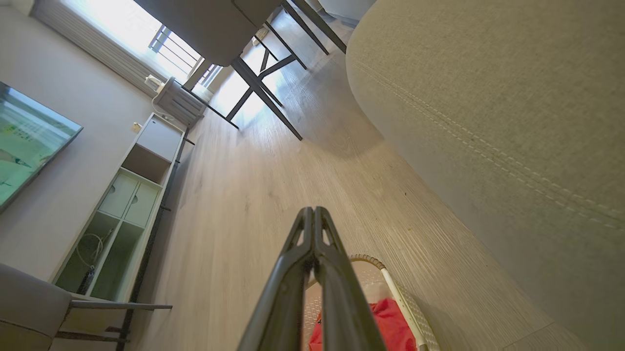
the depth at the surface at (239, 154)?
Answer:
163.1 cm.
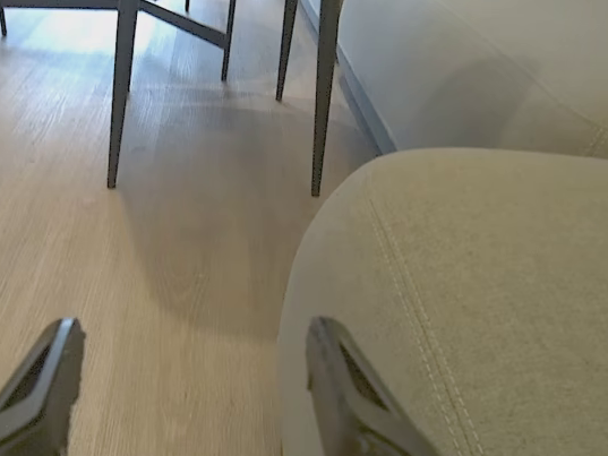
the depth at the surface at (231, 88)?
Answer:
148.3 cm.
